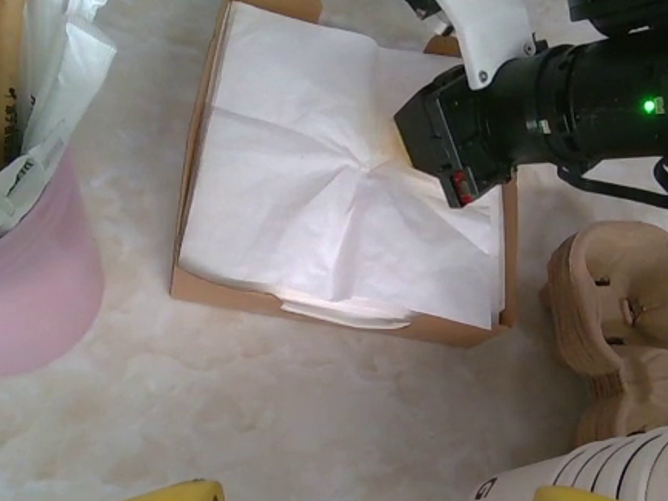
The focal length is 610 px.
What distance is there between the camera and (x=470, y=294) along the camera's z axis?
0.37 metres

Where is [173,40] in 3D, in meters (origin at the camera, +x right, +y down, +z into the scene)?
(-0.113, -0.148, 0.446)

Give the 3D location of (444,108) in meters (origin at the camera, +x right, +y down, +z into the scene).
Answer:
(0.057, -0.073, 0.317)

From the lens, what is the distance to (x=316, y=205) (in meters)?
0.37

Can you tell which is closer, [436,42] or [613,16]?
[613,16]

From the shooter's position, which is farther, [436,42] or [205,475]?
[436,42]

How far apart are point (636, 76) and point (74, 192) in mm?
237

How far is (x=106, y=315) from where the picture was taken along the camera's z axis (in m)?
0.36

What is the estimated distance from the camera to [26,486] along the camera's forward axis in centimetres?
32.1

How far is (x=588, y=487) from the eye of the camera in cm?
25.1

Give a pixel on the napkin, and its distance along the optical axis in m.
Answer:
[308,180], 0.380 m

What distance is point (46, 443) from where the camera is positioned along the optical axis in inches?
13.04

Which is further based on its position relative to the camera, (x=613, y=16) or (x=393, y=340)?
(x=393, y=340)

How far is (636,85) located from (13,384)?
34.7 cm

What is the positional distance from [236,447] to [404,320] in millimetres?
125

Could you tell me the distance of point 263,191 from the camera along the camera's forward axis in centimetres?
37.1

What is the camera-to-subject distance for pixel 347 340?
1.298 ft

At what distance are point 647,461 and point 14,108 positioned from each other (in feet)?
0.89
